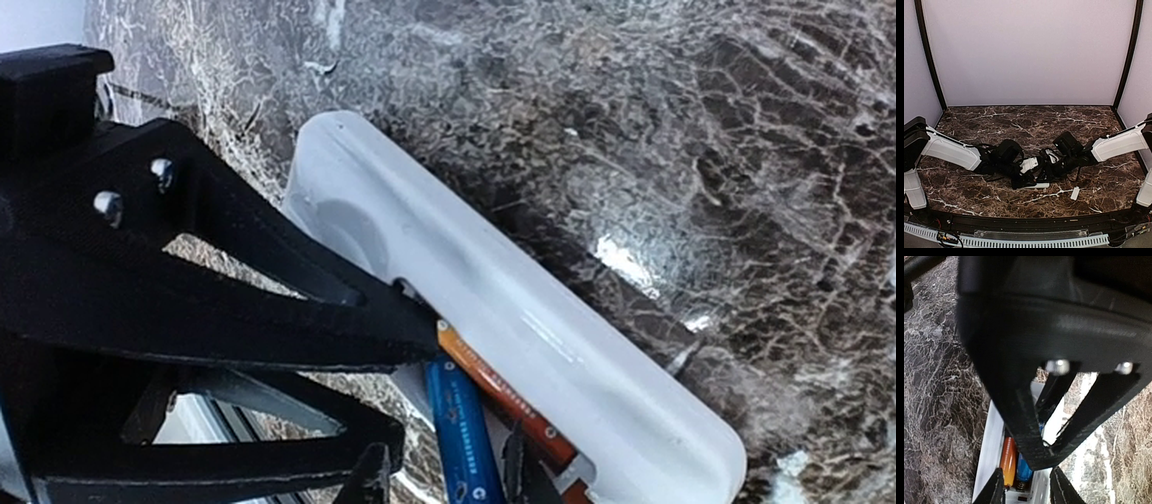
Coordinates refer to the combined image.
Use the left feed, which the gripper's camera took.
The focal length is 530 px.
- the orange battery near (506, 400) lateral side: Right.
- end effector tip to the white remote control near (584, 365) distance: 3 cm.
